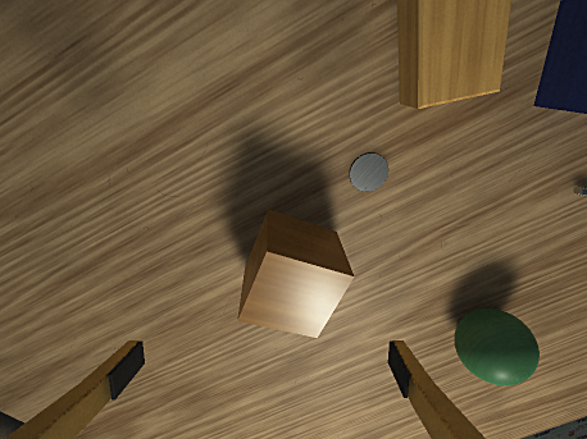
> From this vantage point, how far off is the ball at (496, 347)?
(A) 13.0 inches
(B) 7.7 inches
B
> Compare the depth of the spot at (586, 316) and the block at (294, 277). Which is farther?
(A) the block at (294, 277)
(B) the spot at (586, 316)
B
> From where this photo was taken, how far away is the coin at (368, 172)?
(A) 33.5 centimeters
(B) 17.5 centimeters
B
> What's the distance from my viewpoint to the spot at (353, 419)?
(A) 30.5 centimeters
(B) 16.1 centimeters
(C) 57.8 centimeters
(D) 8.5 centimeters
A
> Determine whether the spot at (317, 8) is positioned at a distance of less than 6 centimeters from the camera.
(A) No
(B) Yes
A
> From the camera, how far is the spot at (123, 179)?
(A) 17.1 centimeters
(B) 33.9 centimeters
A
